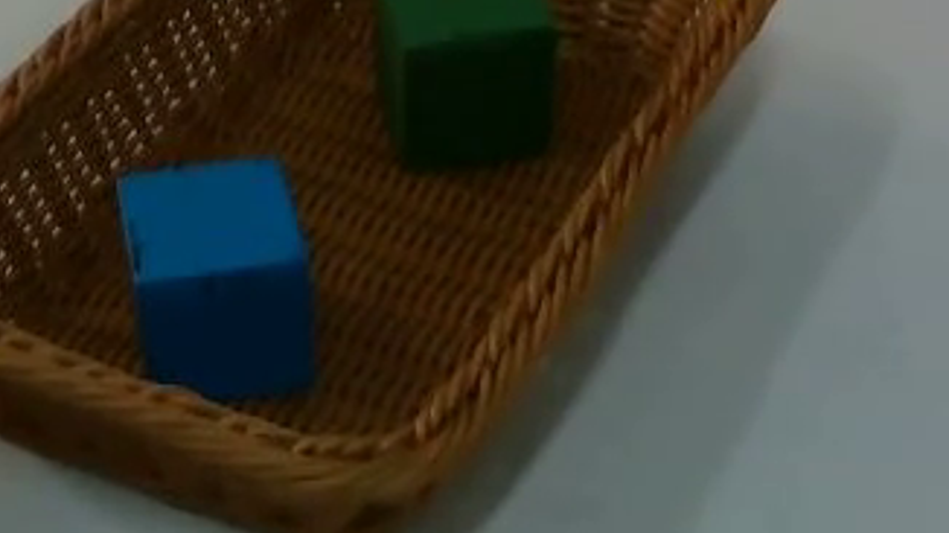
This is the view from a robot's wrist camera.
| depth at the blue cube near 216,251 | 494 millimetres |
